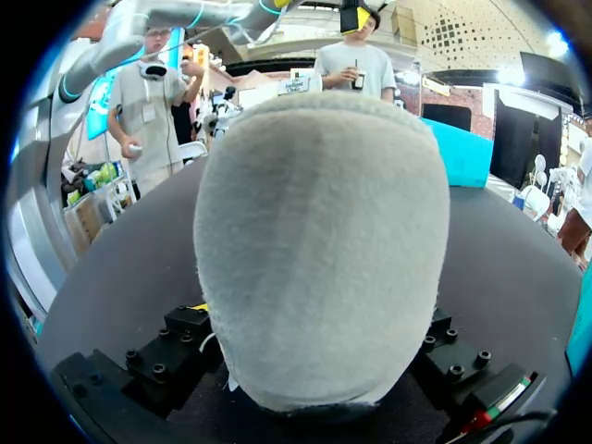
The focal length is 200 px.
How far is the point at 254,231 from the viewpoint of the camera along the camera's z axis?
4.1 cm

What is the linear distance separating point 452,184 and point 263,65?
284.03 inches

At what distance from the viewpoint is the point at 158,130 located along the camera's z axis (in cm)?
64.8

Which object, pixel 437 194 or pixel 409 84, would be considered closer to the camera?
pixel 437 194

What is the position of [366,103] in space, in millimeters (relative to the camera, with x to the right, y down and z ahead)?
(14, -31, 39)

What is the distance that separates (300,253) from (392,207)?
0.072 ft

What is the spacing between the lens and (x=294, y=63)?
4881 millimetres

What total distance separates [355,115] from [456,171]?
462mm

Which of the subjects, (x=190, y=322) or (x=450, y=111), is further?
(x=450, y=111)

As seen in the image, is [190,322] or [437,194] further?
[190,322]

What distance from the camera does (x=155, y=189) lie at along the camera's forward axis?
413 millimetres

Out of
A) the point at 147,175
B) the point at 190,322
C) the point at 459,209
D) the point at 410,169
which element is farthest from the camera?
the point at 147,175

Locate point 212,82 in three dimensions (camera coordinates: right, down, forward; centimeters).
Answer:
(-235.2, -352.1, 331.9)

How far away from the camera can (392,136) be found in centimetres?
3.8

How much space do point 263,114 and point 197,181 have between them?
18.20 inches

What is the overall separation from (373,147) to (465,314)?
15.8 cm

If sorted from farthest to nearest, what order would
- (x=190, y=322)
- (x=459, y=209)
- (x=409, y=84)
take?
(x=409, y=84) > (x=459, y=209) > (x=190, y=322)

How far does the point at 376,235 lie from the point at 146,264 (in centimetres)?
24.1

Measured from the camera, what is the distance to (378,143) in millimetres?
37

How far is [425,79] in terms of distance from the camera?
3647mm

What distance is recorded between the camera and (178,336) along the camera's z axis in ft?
0.185

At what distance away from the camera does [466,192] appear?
333mm

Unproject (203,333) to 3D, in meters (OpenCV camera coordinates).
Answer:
(-0.043, 0.043, 0.062)
